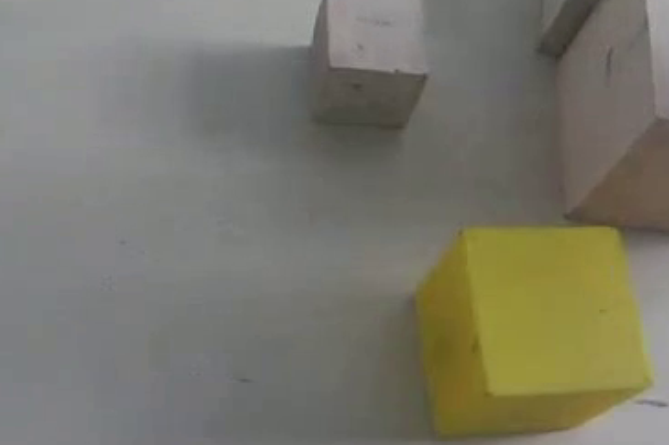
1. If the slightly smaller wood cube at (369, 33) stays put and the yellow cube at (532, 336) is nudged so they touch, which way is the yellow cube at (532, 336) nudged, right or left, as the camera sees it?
left
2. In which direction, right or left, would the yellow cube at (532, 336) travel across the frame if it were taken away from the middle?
right
